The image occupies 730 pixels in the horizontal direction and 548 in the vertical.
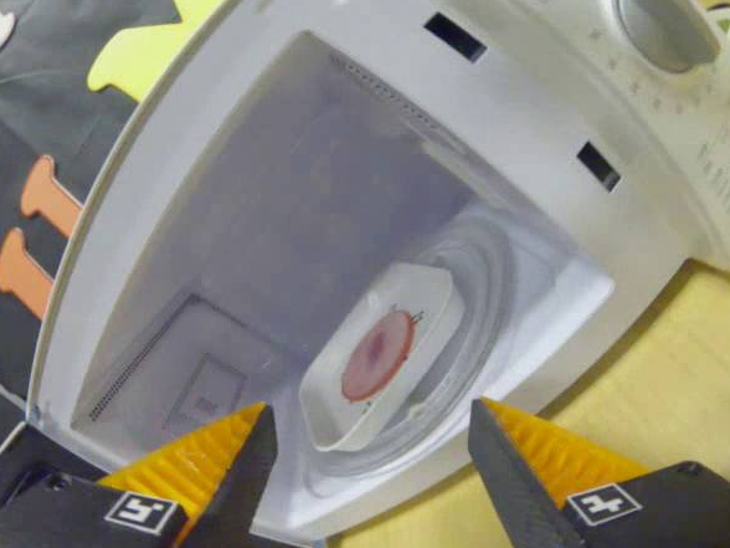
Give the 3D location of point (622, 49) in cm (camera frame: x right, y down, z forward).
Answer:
(8.7, -8.2, 9.1)

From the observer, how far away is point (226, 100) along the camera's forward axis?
0.12m

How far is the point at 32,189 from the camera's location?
20.46 inches

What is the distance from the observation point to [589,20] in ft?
0.29

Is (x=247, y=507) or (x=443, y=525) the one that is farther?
(x=443, y=525)

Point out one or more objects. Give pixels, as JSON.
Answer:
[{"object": "glass turntable", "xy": [489, 293]}, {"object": "white square plate", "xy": [350, 390]}]

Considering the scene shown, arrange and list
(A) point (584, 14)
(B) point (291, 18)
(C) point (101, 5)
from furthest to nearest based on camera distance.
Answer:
(C) point (101, 5)
(B) point (291, 18)
(A) point (584, 14)

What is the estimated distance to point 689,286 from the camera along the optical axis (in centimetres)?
17.0

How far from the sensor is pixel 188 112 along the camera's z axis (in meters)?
0.12

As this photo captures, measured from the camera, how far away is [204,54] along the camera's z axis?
0.11 meters

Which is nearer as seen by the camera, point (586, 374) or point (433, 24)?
point (433, 24)

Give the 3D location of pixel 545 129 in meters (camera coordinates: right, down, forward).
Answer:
(0.071, -0.062, 0.135)

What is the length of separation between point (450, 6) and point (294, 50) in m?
0.06

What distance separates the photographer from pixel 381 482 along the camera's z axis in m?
0.23

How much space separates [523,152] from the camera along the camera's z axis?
140 millimetres

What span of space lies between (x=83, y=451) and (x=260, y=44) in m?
0.29

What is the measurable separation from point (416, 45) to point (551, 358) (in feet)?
0.57
